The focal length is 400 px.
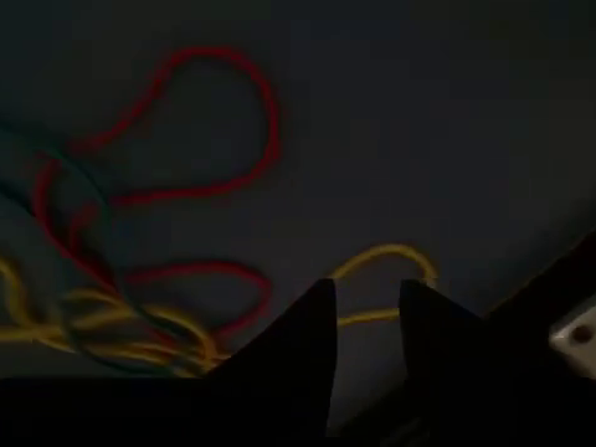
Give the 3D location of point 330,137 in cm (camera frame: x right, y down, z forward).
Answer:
(1.0, -2.4, 11.5)

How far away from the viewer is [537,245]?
141 millimetres

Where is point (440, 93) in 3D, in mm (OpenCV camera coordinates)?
(40, -36, 110)

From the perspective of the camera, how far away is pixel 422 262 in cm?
14.1

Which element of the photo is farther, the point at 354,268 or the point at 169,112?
the point at 354,268

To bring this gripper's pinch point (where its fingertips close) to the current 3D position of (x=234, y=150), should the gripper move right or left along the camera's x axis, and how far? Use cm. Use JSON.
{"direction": "left", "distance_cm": 3.8}

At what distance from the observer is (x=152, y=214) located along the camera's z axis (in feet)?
0.409

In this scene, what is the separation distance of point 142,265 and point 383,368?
10.7 centimetres

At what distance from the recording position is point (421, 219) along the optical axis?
0.131 metres

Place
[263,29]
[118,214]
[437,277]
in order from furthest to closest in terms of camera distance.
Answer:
1. [437,277]
2. [118,214]
3. [263,29]

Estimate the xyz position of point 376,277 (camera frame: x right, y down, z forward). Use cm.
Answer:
(2.9, 2.0, 14.4)

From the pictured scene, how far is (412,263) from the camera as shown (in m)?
0.142

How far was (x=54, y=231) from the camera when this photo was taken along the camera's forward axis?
124 millimetres

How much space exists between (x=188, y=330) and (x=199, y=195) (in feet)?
0.191

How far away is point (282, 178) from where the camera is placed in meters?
0.121

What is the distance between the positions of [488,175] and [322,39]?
67 millimetres

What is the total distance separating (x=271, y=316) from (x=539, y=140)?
0.109 meters

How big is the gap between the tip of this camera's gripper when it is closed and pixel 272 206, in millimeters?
41

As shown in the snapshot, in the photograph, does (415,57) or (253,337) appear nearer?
(415,57)

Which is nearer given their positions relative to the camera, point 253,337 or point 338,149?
point 338,149

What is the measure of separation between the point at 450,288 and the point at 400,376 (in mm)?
53

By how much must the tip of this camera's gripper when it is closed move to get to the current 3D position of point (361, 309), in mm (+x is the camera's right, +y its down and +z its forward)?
(4, 13, 44)

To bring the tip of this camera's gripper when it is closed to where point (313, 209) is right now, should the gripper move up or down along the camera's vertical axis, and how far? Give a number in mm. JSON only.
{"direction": "up", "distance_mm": 24}

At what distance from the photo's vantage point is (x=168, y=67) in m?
0.102

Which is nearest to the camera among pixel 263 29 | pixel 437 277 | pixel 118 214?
pixel 263 29

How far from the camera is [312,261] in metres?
0.138
